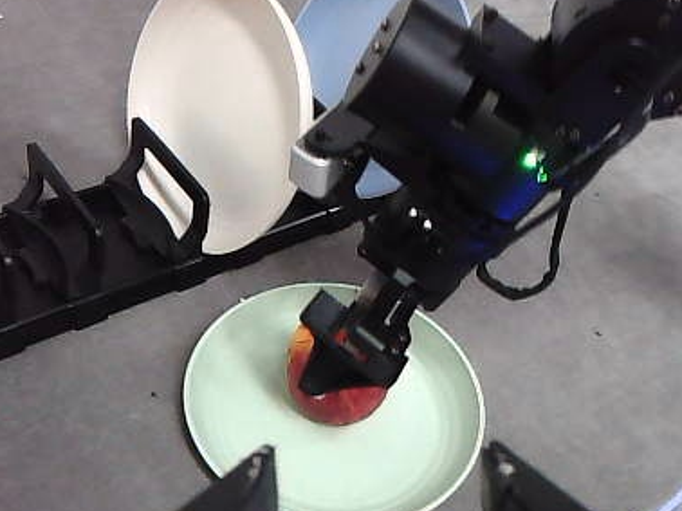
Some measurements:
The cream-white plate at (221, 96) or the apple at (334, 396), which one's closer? Looking at the apple at (334, 396) and the cream-white plate at (221, 96), the camera sits closer to the apple.
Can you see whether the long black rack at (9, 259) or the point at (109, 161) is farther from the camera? Checking the long black rack at (9, 259) against the point at (109, 161), the farther from the camera turns out to be the point at (109, 161).
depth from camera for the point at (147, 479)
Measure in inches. In camera coordinates, the point at (147, 479) has a depth of 19.8 in.
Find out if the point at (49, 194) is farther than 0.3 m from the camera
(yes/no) yes
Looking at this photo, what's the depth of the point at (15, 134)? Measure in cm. The point at (15, 134) appears at a camera distance of 71.2 cm.
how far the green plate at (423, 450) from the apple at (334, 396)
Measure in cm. In the real scene, the green plate at (423, 450) and the apple at (334, 396) are separated by 8.0 cm, point to point.
